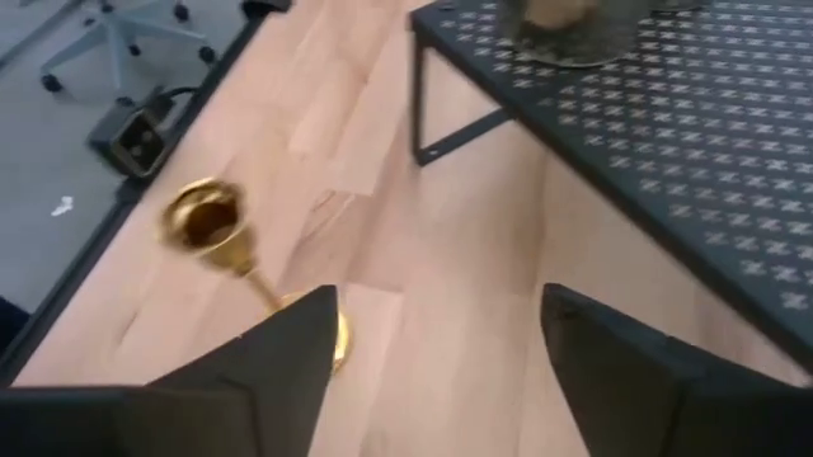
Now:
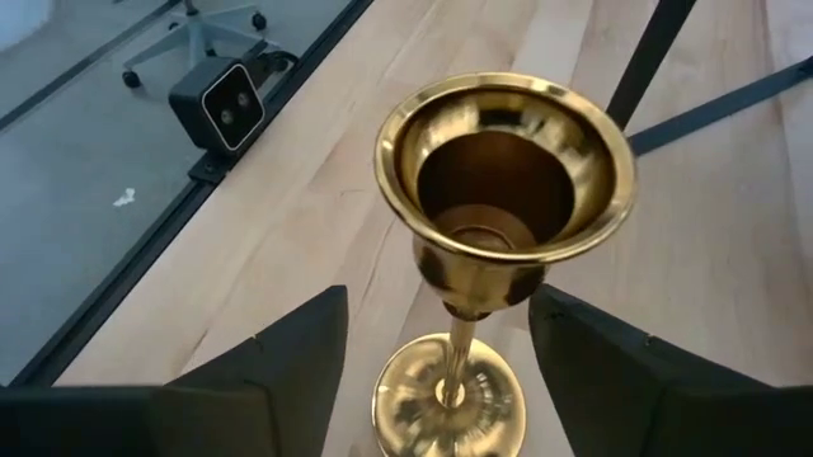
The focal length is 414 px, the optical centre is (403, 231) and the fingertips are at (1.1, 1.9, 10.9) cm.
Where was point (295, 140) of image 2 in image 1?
[196, 160]
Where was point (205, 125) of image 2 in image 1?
[118, 160]
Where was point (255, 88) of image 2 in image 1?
[159, 123]
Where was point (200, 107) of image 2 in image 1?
[111, 147]
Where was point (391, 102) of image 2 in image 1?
[274, 123]
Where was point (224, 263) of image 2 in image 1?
[147, 262]
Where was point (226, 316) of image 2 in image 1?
[154, 300]
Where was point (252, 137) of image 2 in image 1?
[160, 162]
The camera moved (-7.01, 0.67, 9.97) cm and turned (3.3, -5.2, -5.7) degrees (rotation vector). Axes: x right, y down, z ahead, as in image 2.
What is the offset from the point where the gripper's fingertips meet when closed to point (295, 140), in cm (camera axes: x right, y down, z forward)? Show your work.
Match in image 1: (196, 160)
Lens distortion: small
With the camera's turn undone = (196, 160) rotated by (-3.3, 5.2, 5.7) degrees = (249, 169)
Shift in x = 249 - 295 = -46 px
Pixels from centre = 249 - 403 = -154 px
Depth = (focal length * move right - pixels from centre * move ahead) / shift = (414 * (-7.01) - (-154) * 9.97) / (-46) = (-2902.14 - (-1535.38)) / (-46) = -1366.76 / (-46) = 29.7 cm
Right of the camera = (x - centre x) * depth / focal length = (295 - 403) * 29.7 / 414 = -7.7 cm
Down from the camera = (y - centre y) * depth / focal length = (140 - 231) * 29.7 / 414 = -6.5 cm
From the fingertips = (right, down, depth) - fingertips = (-7.7, -6.5, 29.7) - (1.1, 1.9, 10.9) = (-8.8, -8.4, 18.8) cm
Between the fingers? no
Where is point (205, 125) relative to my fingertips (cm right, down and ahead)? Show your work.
Match in image 1: (118, 160)
Lens distortion: small
With the camera's turn undone = (118, 160) rotated by (-3.3, 5.2, 5.7) degrees = (179, 163)
Shift in y = 163 - 125 = 38 px
Pixels from centre = 163 - 231 = -68 px
Depth = (focal length * move down - pixels from centre * move ahead) / shift = (414 * 0.67 - (-68) * 9.97) / 38 = (277.38 - (-677.96)) / 38 = 955.34 / 38 = 25.1 cm
Right of the camera = (x - centre x) * depth / focal length = (205 - 403) * 25.1 / 414 = -12.0 cm
Down from the camera = (y - centre y) * depth / focal length = (125 - 231) * 25.1 / 414 = -6.4 cm
From the fingertips = (right, down, depth) - fingertips = (-12.0, -6.4, 25.1) - (1.1, 1.9, 10.9) = (-13.1, -8.3, 14.2) cm
Between the fingers? no
